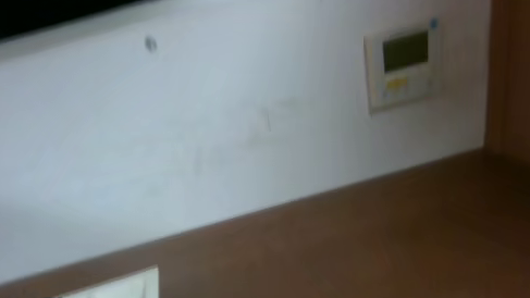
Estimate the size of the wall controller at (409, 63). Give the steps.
True size ≈ 13.3 cm
Edge pixels: (367, 75), (440, 55)
Apparent size = √((440 - 367)² + (75 - 55)²) = 76 px
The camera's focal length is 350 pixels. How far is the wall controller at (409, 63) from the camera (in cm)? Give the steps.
Distance from the camera = focal length · true size / apparent size = 350 · 13.3 / 76 = 61.2 cm
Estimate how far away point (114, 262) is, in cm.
63.5
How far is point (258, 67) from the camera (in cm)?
58.3
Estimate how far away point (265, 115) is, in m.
0.614
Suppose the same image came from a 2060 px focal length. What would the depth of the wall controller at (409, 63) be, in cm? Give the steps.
Distance from the camera = focal length · true size / apparent size = 2060 · 13.3 / 76 = 360.5 cm
